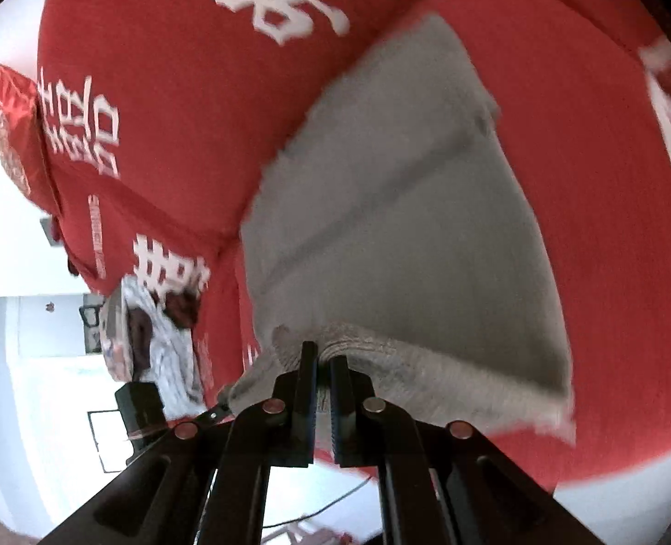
I need the actual distance from the grey shorts at (396, 240) to the red bedspread at (142, 172), not the on-screen one. Measure in centimeters. Digits only.
51.0

Where along the depth axis is pixel (192, 407), counting from the camera, in centimeters? Digits only.
83.3

How far apart are pixel (297, 101) and pixel (406, 306) in real space, point to point, in centimeters? Digits only.
32.2

nearer the camera? the red bedspread at (142, 172) or the grey shorts at (396, 240)
grey shorts

Pixel (188, 122) or pixel (500, 306), farther from camera?
pixel (188, 122)

